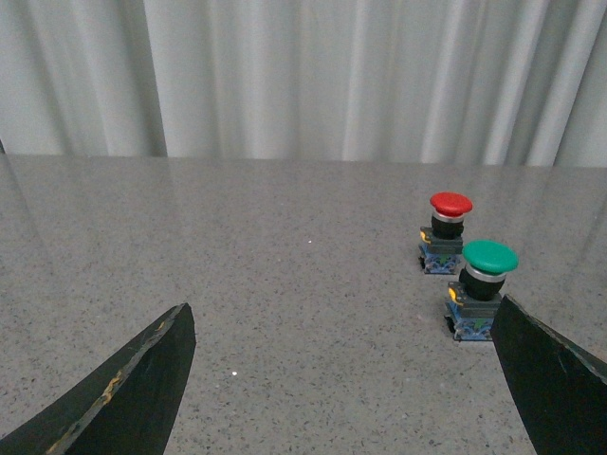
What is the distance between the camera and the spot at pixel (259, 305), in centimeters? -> 33.9
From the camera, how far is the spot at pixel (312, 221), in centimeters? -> 48.3
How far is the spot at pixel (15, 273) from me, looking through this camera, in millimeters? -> 381
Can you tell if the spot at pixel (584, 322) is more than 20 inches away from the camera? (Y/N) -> N
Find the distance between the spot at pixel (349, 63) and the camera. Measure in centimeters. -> 61.7
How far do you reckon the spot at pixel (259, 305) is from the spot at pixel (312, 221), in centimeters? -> 17.2
